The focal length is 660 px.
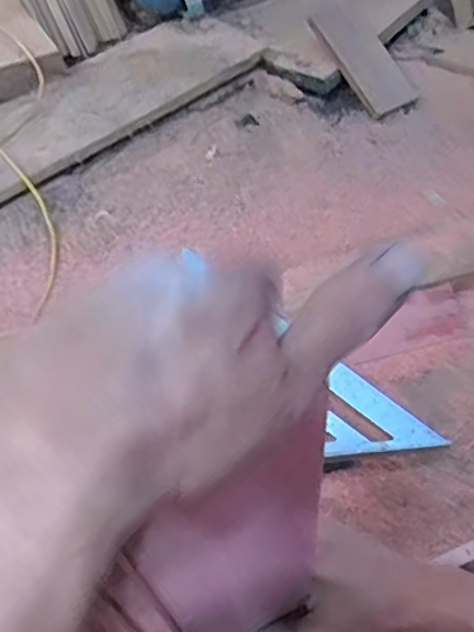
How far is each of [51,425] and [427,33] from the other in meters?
1.337

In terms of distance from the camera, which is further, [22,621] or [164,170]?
[164,170]

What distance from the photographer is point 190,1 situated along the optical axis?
1261mm

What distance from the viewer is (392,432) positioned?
0.756 meters

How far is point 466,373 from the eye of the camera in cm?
80.9

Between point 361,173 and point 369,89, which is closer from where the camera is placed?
point 361,173

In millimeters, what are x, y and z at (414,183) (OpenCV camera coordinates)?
(293, -216, 1041)

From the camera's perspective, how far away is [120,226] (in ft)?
3.404

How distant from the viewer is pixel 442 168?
104.9cm

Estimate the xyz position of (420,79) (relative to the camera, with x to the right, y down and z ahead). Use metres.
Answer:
(0.348, -0.443, 1.192)

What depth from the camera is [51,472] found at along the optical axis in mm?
170

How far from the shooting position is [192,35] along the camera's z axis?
49.78 inches

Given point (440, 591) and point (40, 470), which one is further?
point (440, 591)

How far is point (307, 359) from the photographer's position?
209mm

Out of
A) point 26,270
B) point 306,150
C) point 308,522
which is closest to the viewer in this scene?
point 308,522

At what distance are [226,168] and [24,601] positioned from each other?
38.46 inches

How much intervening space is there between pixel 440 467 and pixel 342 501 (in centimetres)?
12.2

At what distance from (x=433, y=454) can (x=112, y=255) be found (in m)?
0.539

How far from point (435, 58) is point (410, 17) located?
0.461ft

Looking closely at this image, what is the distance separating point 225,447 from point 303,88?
3.552ft

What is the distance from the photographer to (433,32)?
1294mm

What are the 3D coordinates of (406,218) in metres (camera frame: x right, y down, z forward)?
(0.265, -0.150, 0.984)

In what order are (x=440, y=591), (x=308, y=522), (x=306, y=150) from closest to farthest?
(x=308, y=522) → (x=440, y=591) → (x=306, y=150)
